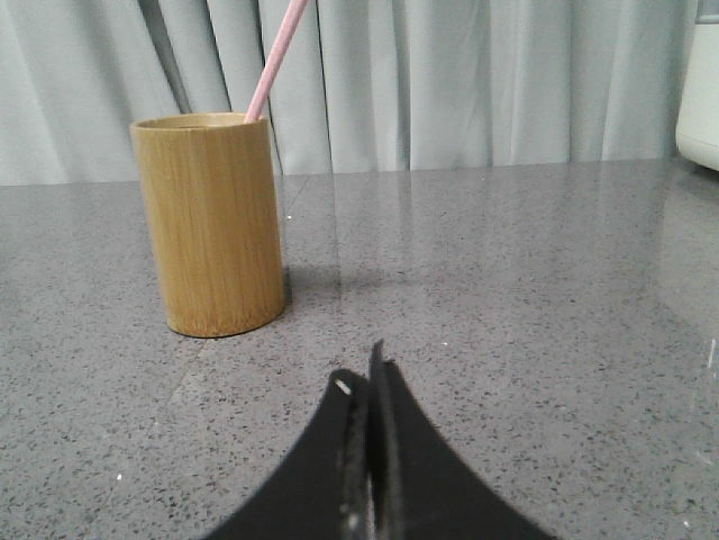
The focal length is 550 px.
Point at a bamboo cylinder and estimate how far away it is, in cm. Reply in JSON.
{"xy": [212, 222], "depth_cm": 32.5}
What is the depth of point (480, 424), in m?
0.26
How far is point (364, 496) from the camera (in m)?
0.08
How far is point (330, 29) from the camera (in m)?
0.70
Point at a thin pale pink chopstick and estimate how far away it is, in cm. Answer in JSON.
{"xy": [275, 63], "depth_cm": 32.0}
